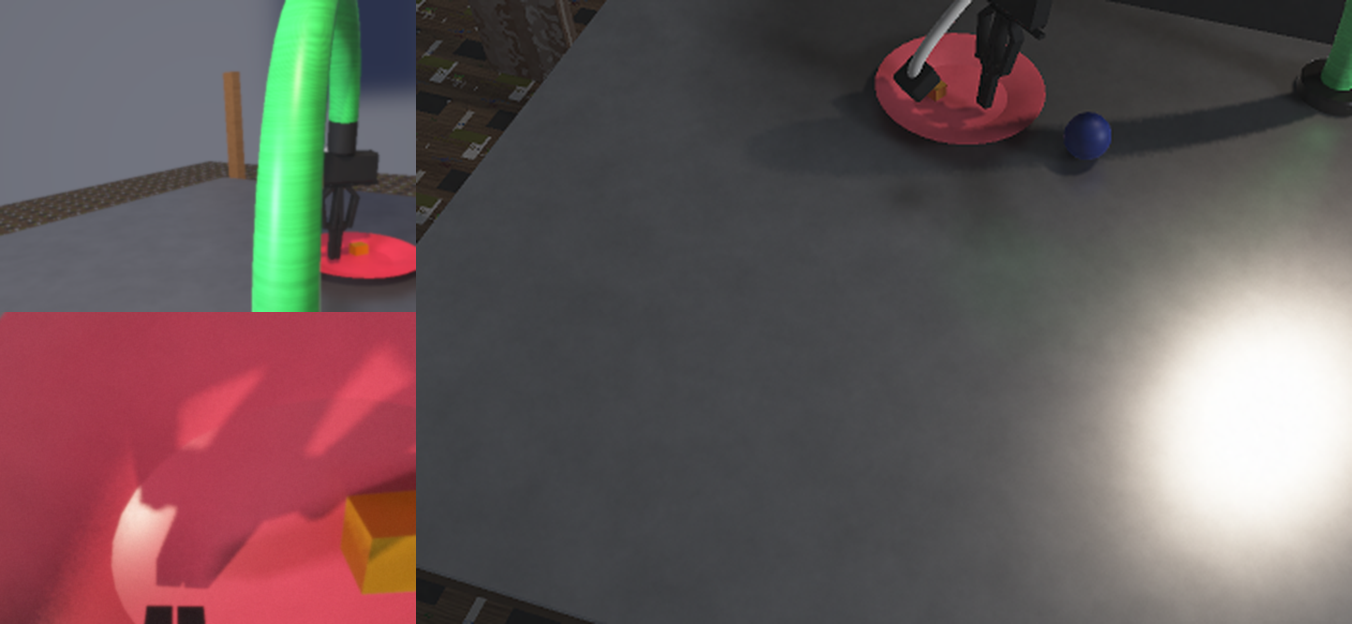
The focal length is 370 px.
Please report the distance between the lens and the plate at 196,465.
9.3cm.
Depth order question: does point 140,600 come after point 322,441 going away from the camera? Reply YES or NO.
YES.
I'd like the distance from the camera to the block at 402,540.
8.6cm.
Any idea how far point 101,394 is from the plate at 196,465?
3.1cm.
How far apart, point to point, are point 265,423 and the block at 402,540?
4.1cm.
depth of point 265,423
8.8cm.
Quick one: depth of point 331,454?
9.3cm.
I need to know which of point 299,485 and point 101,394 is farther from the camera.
Point 299,485.
